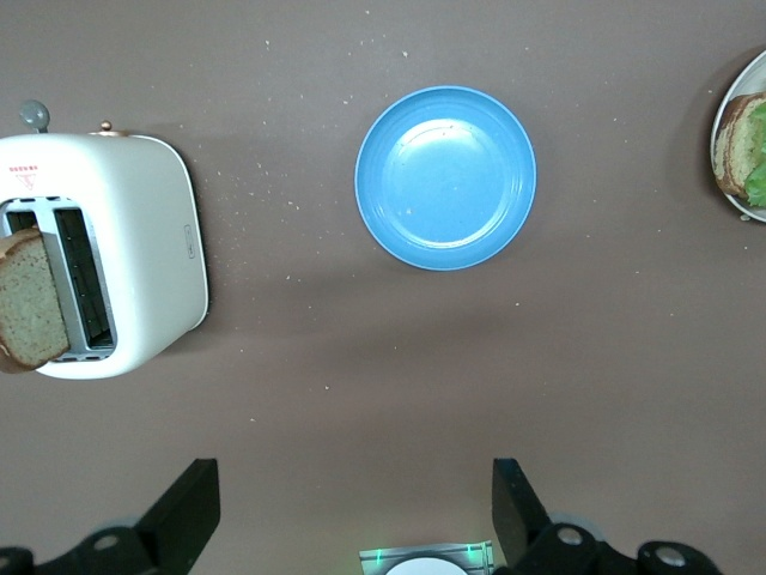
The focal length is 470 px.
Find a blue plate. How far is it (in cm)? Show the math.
Position in the image: (445, 176)
Opposite edges: (445, 86), (445, 270)
Size in pixels = 270 − 86 = 184 px
Real size ≈ 19.9 cm
Distance from the camera = focal length × real size ÷ size in pixels = 470 × 19.9 ÷ 184 = 50.8 cm
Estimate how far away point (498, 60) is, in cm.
49.7
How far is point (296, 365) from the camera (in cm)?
60.2
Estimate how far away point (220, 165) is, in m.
0.533
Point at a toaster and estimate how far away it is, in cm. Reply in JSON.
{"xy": [138, 270], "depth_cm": 41.9}
